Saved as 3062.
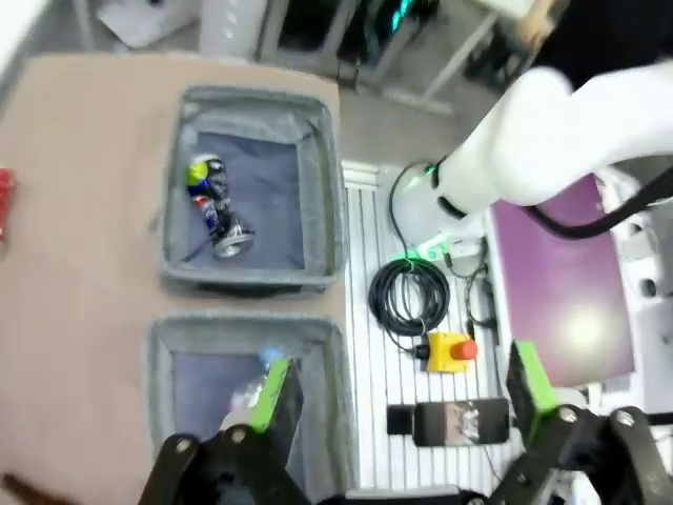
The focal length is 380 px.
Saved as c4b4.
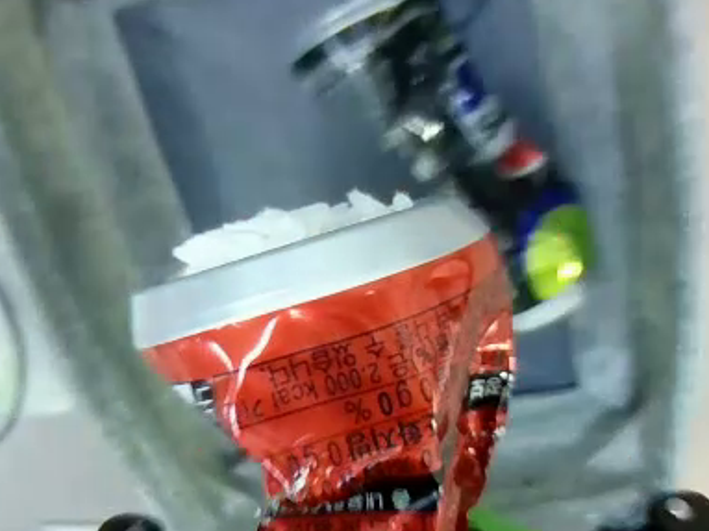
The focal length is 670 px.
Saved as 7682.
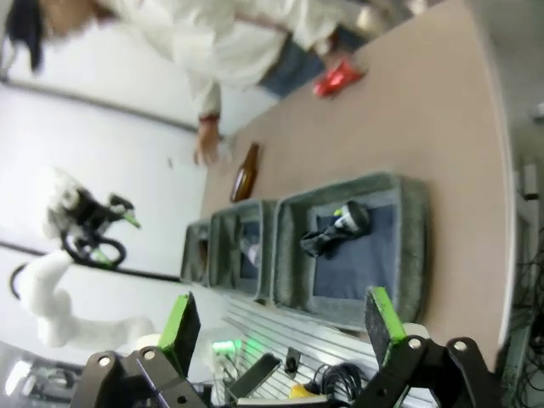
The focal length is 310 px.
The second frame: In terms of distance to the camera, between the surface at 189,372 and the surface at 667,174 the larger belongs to the surface at 667,174.
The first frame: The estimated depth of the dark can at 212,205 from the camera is 46 centimetres.
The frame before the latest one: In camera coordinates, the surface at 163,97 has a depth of 26 centimetres.
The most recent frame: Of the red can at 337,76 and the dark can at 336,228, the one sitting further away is the red can.
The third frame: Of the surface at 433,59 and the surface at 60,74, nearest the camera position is the surface at 433,59.
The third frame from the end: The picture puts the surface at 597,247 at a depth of 76 centimetres.
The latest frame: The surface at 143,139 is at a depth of 161 centimetres.
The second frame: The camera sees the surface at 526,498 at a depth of 29 centimetres.
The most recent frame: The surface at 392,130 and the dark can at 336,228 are 20 centimetres apart.
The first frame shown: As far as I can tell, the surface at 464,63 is 203 centimetres from the camera.
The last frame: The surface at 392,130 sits 50 centimetres from the camera.
